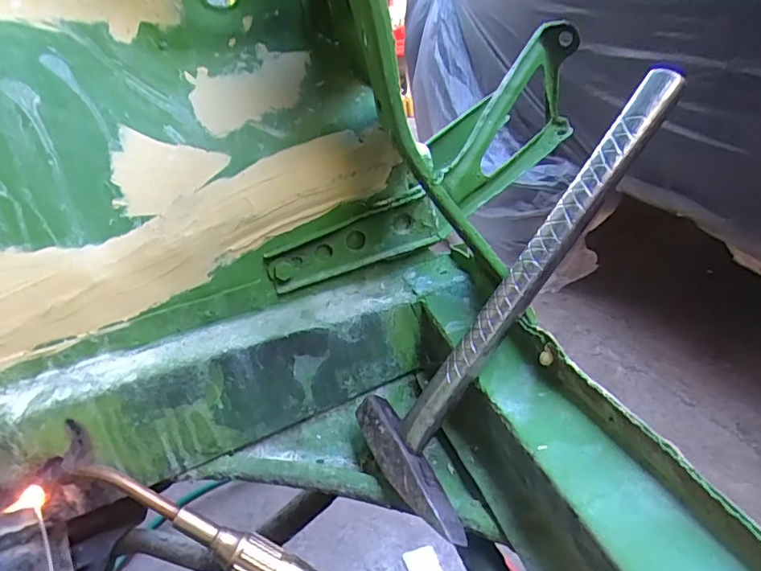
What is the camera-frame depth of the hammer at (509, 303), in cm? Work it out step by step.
Edge pixels: (662, 69), (440, 535)
Physical size parallel to the image plane ≈ 29.6 cm
Apparent size = sqrt((662 - 440)^2 + (535 - 69)^2) = 516 px
Focal length ≈ 510 px
Depth = focal length * physical size / apparent size = 510 * 29.6 / 516 = 29.3 cm
